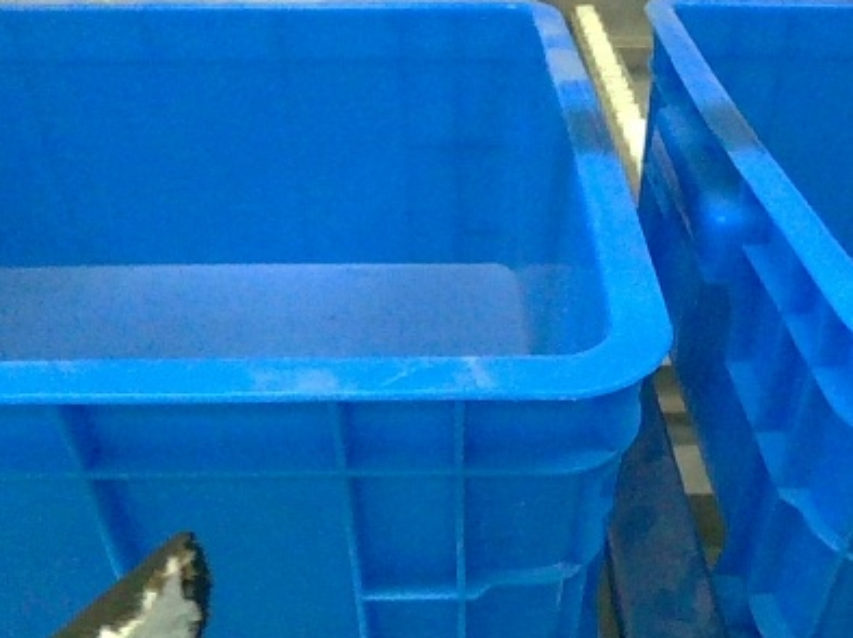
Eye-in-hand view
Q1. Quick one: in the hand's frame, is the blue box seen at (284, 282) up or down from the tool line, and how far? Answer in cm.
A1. down by 14.8 centimetres

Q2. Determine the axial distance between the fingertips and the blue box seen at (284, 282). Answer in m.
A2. 0.396 metres

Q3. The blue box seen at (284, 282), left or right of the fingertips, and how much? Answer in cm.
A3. left by 12.9 centimetres

